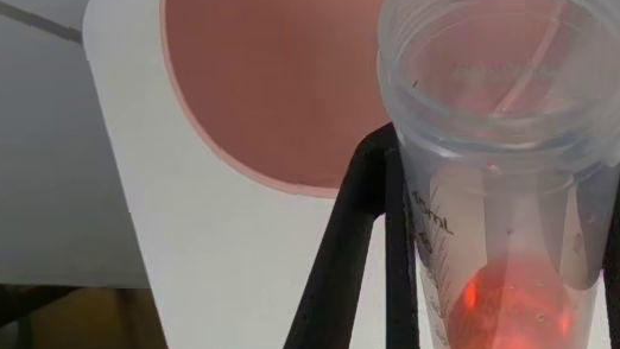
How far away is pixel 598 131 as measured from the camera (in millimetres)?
91

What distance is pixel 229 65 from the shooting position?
283 millimetres

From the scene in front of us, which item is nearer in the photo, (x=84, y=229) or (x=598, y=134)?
(x=598, y=134)

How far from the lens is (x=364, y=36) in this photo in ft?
0.997

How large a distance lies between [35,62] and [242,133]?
241mm

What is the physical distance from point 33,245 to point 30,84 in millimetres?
316

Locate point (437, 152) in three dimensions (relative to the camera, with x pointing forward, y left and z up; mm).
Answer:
(98, -17, 3)

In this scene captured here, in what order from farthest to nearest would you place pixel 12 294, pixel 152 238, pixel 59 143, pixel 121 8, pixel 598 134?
pixel 12 294 > pixel 59 143 > pixel 121 8 > pixel 152 238 > pixel 598 134

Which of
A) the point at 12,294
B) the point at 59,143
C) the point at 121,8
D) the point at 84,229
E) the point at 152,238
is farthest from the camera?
the point at 12,294

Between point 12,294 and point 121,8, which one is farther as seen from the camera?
point 12,294

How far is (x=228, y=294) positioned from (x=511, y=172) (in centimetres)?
25.7

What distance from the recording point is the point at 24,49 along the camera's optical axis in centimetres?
44.6

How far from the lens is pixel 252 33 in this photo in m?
0.294

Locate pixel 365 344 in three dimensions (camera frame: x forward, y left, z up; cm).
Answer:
(30.1, -2.3, -6.7)

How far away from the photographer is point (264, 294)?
1.080 feet

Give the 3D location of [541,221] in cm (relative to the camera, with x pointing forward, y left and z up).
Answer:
(10.1, -3.1, -0.6)

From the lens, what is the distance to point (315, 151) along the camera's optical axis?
0.270m

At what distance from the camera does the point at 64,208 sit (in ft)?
2.258

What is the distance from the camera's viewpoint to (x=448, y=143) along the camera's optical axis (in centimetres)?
9.5

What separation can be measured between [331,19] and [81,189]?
1.332ft

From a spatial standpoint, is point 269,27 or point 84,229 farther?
point 84,229

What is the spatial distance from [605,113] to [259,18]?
220 mm
